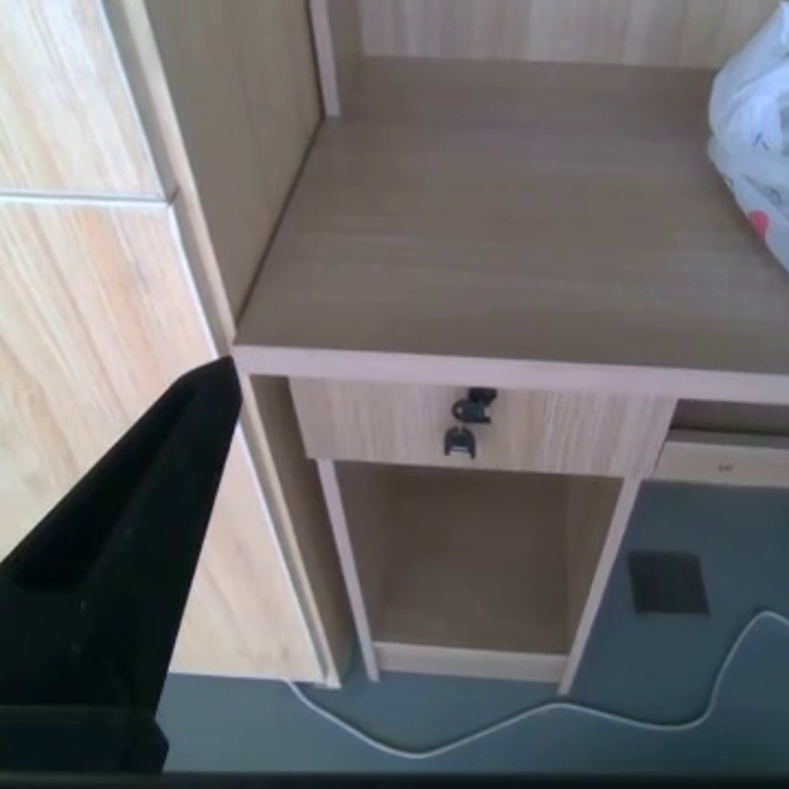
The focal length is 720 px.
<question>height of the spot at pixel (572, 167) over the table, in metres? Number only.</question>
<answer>0.000</answer>
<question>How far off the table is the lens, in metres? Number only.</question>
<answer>0.367</answer>
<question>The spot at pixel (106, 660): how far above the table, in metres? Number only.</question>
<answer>0.284</answer>
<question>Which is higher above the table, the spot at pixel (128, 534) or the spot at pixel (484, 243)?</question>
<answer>spot at pixel (128, 534)</answer>
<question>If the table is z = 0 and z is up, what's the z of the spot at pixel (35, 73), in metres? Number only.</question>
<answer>0.185</answer>
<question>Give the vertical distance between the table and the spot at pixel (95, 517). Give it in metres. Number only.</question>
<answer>0.288</answer>
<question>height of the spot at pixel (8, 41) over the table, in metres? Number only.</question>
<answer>0.201</answer>
